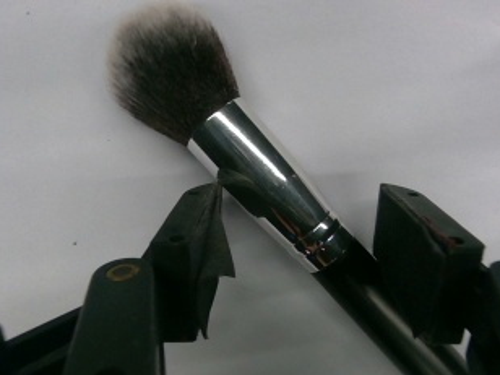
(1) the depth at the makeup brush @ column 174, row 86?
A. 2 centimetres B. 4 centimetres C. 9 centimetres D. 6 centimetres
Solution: C.
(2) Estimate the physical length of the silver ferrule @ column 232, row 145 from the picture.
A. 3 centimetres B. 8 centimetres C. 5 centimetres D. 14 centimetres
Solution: C.
